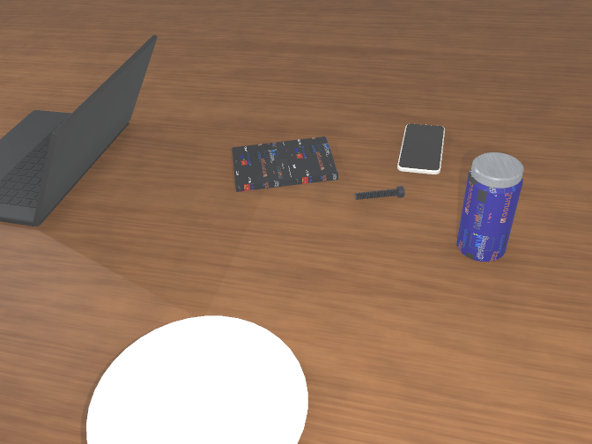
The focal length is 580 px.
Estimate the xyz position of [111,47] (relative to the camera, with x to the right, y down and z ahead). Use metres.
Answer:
(-0.465, -0.440, 1.455)

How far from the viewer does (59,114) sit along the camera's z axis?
1176 millimetres

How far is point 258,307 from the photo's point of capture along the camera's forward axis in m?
0.772

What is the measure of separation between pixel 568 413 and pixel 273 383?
1.048ft

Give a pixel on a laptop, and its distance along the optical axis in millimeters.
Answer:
(25, 149), 1081 millimeters

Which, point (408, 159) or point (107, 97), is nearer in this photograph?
point (107, 97)

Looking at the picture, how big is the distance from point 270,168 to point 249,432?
0.481m

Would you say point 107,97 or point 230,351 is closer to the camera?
point 230,351

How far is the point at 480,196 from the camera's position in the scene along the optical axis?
0.748 m

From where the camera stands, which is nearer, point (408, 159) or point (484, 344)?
point (484, 344)

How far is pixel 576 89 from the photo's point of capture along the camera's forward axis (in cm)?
116.7

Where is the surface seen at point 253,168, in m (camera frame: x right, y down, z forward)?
(-0.073, -0.091, 0.993)

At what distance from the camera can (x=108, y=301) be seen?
31.13 inches

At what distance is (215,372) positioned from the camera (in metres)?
0.691

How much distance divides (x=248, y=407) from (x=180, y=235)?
0.326 m

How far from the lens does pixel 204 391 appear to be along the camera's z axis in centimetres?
67.1

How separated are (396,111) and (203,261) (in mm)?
518

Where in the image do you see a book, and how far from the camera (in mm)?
(283, 164), 999 mm

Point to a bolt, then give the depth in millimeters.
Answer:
(381, 193), 924 millimeters

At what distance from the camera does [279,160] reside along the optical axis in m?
1.008

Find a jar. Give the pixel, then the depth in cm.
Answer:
[489, 206], 74.9 cm
